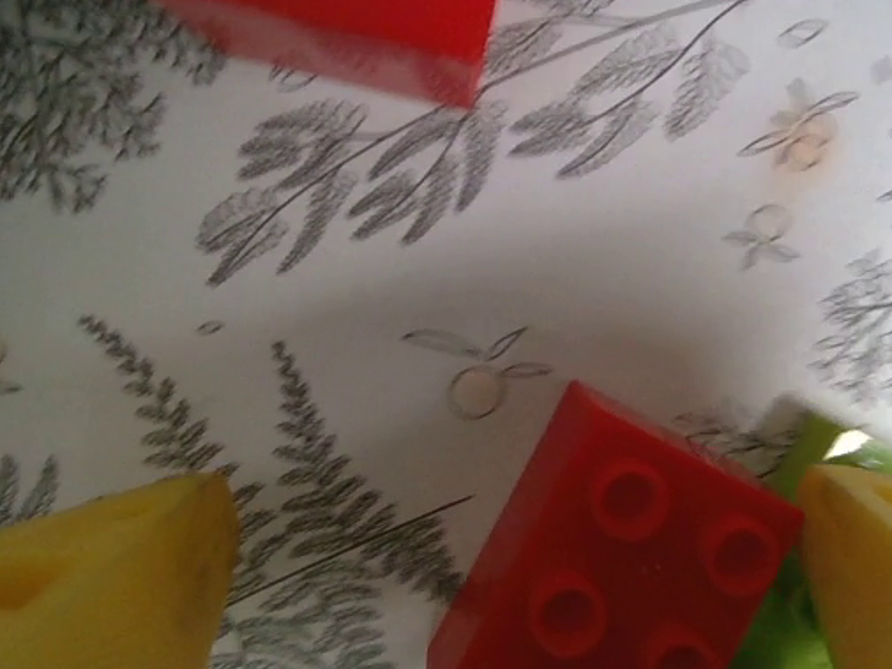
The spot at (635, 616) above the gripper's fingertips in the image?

No.

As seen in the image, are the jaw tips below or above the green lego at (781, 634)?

Above.

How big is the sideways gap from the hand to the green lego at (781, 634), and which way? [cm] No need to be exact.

4 centimeters right.

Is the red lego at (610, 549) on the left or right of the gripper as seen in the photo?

Right.

